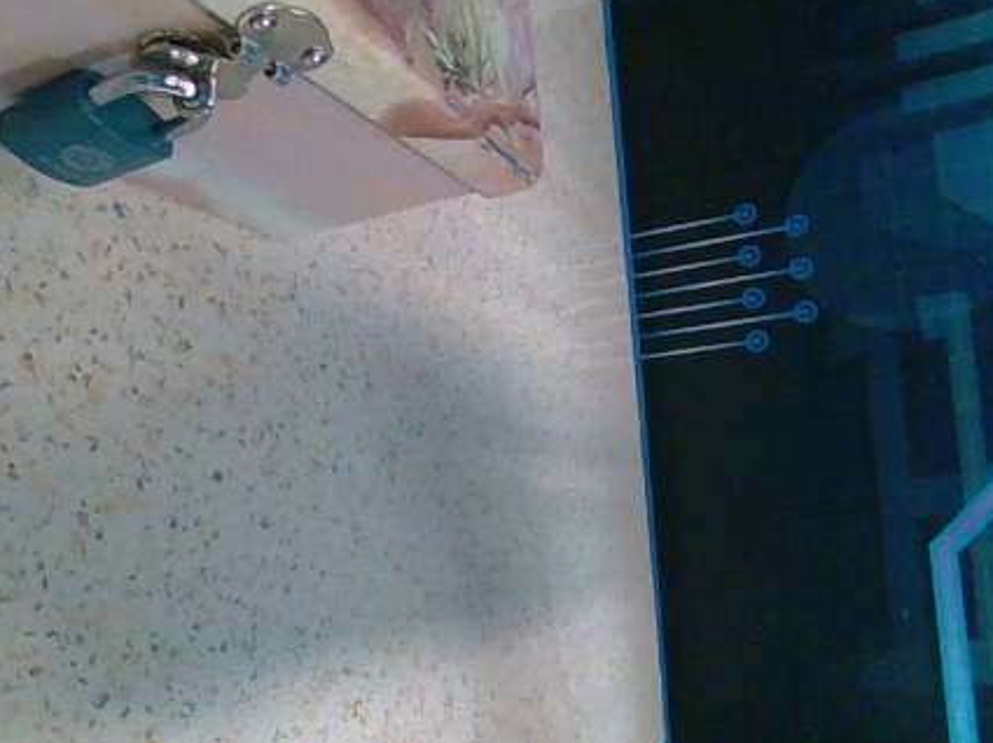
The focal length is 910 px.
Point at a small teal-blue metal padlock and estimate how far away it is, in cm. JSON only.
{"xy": [85, 127], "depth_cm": 17.2}
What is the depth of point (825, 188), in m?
0.747
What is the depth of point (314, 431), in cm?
29.9
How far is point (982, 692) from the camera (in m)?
0.670
